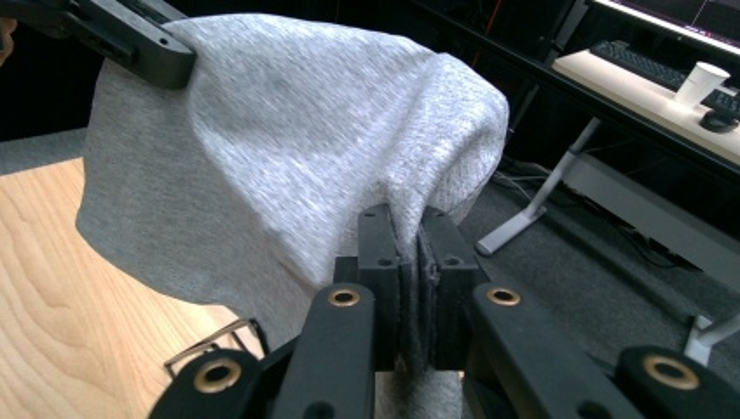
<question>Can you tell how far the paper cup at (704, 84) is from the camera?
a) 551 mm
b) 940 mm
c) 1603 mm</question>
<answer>b</answer>
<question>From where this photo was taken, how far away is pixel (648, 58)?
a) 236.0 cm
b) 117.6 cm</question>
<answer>b</answer>
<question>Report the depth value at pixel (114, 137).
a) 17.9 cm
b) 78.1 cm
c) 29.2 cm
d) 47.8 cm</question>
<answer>a</answer>
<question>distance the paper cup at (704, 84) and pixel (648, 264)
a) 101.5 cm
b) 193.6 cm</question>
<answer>a</answer>
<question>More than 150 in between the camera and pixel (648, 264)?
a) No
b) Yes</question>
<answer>a</answer>
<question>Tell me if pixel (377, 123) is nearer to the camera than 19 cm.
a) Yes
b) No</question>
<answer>a</answer>
